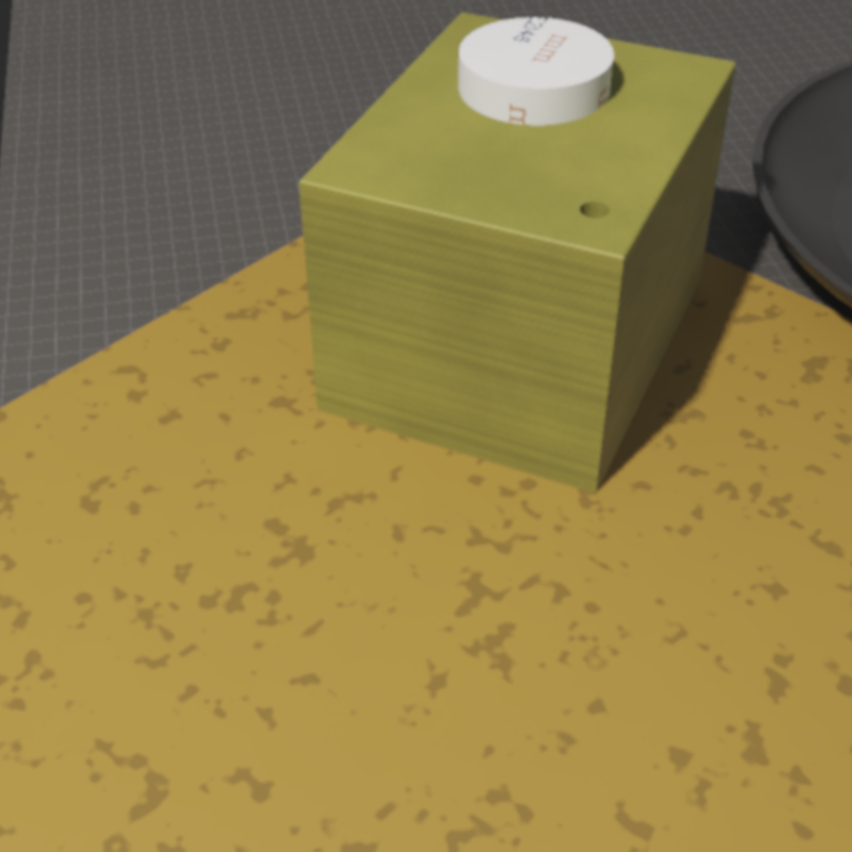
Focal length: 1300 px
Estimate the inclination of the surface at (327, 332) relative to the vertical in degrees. 0
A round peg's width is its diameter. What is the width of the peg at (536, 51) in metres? 0.04
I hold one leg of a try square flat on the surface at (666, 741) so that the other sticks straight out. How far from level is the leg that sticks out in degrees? 90
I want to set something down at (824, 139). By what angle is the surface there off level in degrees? 27
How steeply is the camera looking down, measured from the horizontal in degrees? 42
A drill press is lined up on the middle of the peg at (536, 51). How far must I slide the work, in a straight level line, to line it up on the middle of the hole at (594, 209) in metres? 0.07
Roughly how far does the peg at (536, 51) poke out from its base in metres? 0.01
